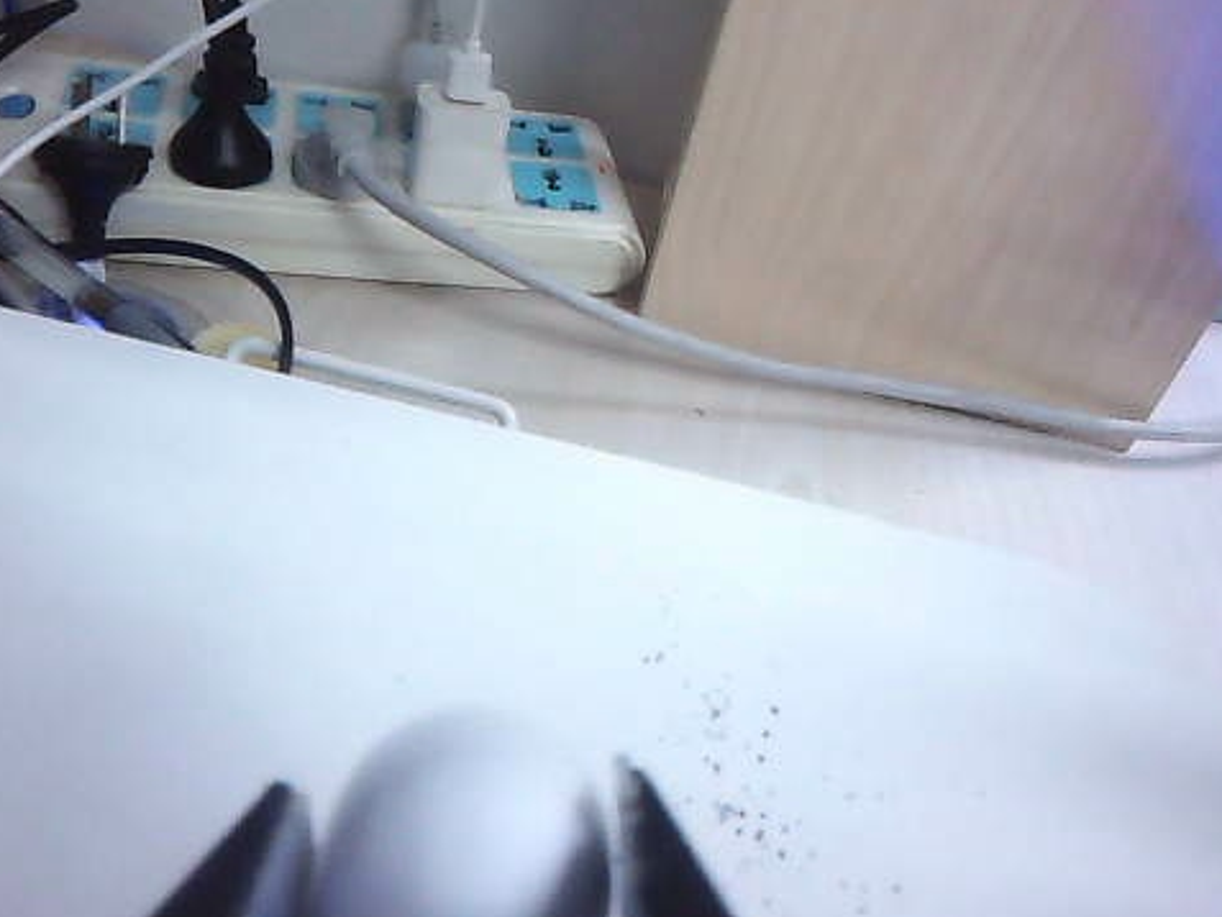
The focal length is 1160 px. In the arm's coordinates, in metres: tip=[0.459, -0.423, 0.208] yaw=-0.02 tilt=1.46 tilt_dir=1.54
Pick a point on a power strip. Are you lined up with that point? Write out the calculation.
Power strip: at (564, 219)
Going straight down, the gripper lands at: (450, 903)
Gap right in the image ≈ 0.019 m
Gap up in the image ≈ 0.339 m
Image right, in the arm's axes = (cos(yaw), sin(yaw)) = (cos(-0.02), sin(-0.02)) = (1.000, -0.020)
Image up, in the arm's axes = (-sin(yaw), cos(yaw)) = (0.020, 1.000)
Move = gap right × image right + gap up × image up = 0.019 × (1.000, -0.020) + 0.339 × (0.020, 1.000) = (0.026, 0.339) m
Target = tip + move = (0.459, -0.423) + (0.026, 0.339) = (0.485, -0.084) m
Length of the move = √(0.026² + 0.339²) = 0.340 m
Lined up (within 0.02 m)? 0.340 ≥ 0.02, so no
